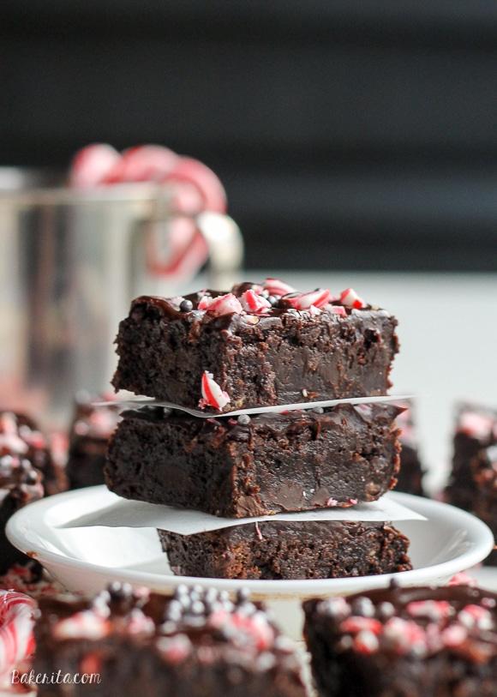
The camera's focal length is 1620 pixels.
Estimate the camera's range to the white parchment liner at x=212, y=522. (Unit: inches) About 12.9 inches.
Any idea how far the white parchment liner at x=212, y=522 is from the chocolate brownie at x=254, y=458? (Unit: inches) About 0.6 inches.
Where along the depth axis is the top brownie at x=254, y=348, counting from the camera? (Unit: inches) About 12.9 inches.
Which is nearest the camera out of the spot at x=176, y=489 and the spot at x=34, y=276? The spot at x=176, y=489.
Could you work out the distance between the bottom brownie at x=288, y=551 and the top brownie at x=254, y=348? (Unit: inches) About 1.7 inches.
